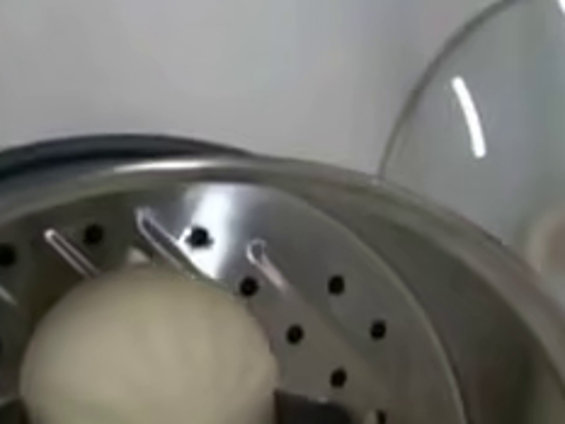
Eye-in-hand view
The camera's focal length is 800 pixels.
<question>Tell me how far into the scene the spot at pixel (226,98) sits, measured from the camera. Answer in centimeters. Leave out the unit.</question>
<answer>41.9</answer>
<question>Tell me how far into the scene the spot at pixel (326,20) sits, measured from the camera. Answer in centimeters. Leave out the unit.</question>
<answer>44.3</answer>
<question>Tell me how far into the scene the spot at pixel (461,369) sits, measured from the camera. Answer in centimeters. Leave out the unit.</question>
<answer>30.3</answer>
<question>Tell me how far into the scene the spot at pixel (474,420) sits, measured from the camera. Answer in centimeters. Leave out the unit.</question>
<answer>30.6</answer>
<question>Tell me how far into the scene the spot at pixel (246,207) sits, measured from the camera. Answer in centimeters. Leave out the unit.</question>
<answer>26.4</answer>
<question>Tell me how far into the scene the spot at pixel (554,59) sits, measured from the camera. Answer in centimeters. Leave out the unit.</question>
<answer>51.1</answer>
